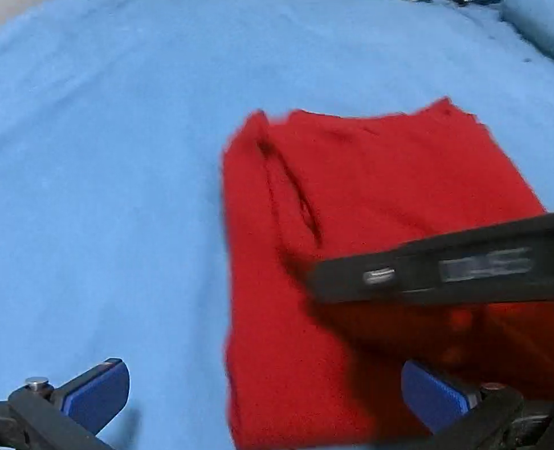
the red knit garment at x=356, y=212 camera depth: 9.4 in
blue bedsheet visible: 1
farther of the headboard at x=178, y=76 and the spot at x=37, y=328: Headboard not visible
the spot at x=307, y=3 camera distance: 30.6 in
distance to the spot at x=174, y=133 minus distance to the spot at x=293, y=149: 2.1 in
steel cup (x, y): No steel cup in this image
